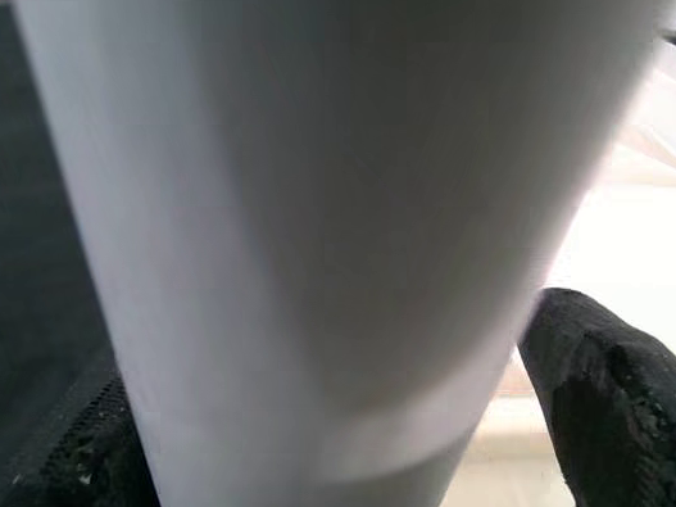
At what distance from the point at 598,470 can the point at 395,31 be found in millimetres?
61

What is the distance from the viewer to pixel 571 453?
7.5cm

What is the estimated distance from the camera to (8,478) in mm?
58

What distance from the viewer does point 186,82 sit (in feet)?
0.164

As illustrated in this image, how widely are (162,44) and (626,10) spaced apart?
0.047m

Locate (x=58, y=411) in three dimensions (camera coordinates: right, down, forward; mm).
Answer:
(-36, 20, 65)

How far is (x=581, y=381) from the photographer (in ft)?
0.249

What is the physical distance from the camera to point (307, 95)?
5.0cm

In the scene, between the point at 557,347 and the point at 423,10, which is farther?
the point at 557,347

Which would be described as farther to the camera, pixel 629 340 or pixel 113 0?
pixel 629 340

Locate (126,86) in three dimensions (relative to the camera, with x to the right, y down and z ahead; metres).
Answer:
(-0.021, -0.017, 0.051)

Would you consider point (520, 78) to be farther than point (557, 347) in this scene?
No

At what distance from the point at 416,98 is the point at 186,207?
0.083 feet

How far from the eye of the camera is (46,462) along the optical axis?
2.31 inches

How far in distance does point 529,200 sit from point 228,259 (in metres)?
0.034

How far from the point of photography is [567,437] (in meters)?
0.076

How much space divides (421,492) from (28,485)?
0.048m

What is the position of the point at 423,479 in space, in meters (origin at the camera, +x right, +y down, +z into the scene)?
(0.011, 0.030, 0.069)

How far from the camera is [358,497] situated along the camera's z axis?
0.201ft

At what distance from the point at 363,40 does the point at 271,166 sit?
0.58 inches

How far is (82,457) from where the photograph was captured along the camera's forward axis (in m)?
0.059
